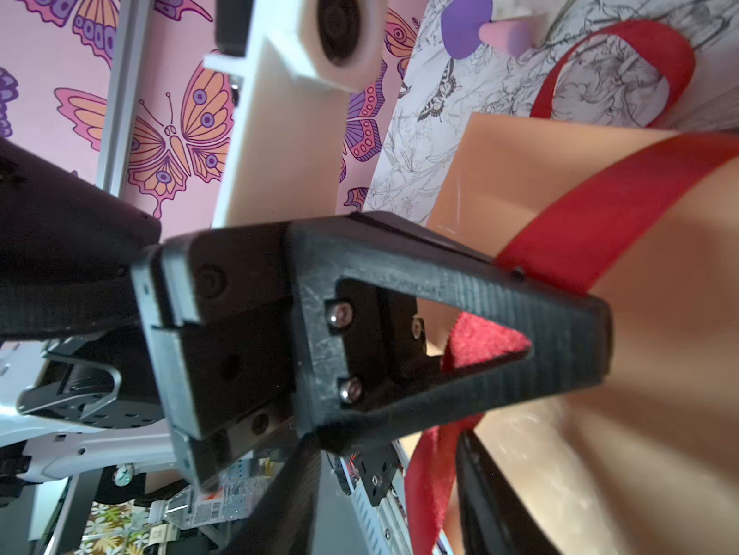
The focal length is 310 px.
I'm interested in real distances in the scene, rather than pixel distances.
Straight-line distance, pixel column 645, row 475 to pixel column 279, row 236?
11.3 cm
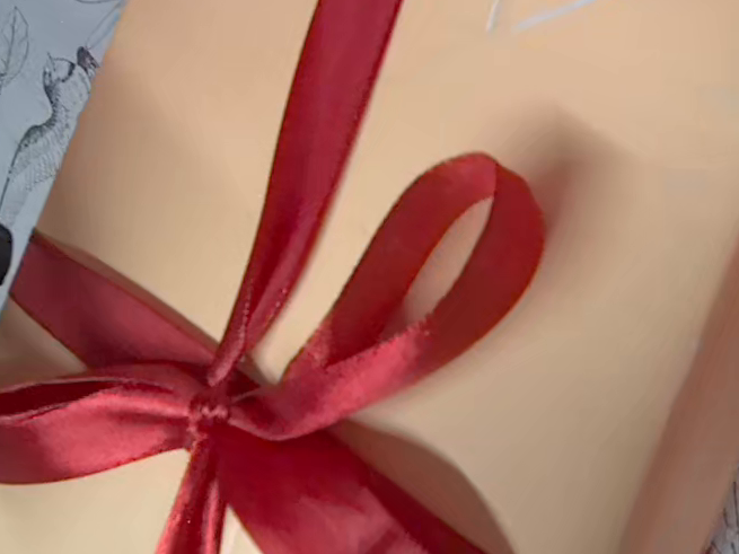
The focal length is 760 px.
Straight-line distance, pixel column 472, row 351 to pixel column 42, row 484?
10.9 cm
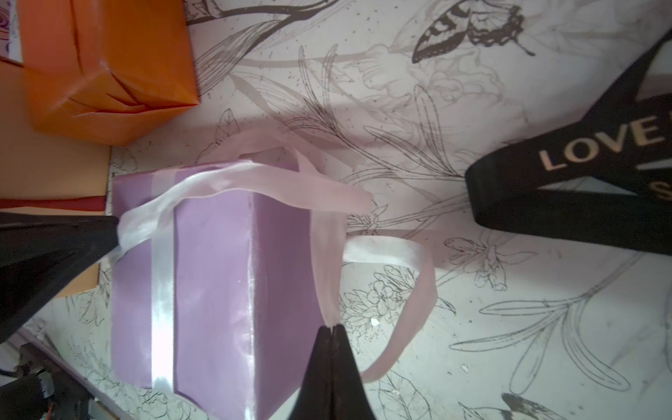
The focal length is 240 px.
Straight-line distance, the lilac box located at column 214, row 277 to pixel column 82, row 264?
9.5 cm
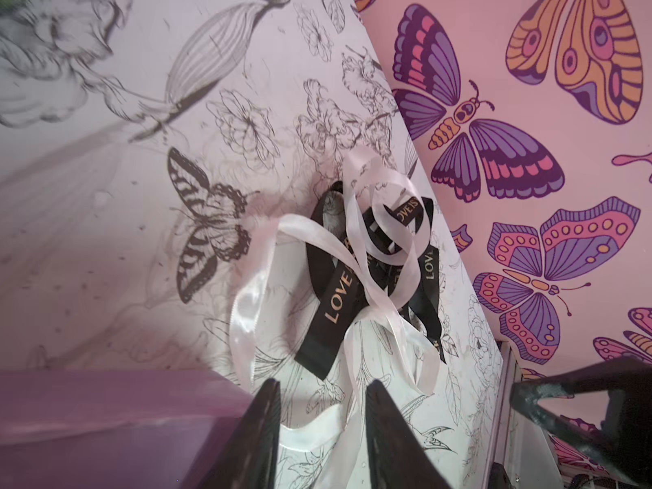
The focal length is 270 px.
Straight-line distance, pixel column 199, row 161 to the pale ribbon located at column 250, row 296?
9.3 cm
